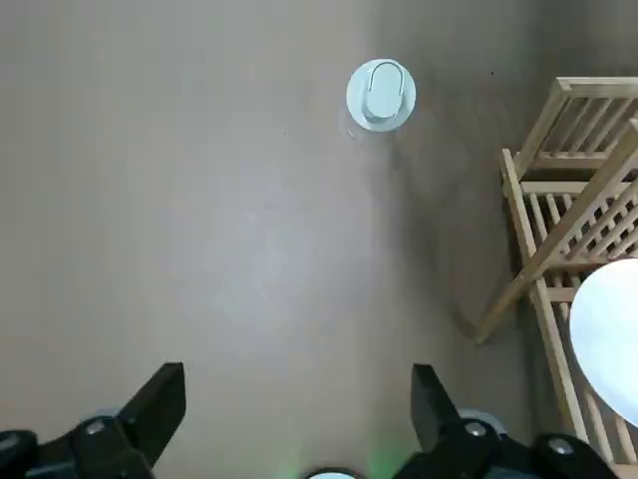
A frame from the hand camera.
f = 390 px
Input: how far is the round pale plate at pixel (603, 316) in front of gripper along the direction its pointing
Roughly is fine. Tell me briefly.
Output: Estimated 10 inches.
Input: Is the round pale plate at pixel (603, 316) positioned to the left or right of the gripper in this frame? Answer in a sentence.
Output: The answer is right.
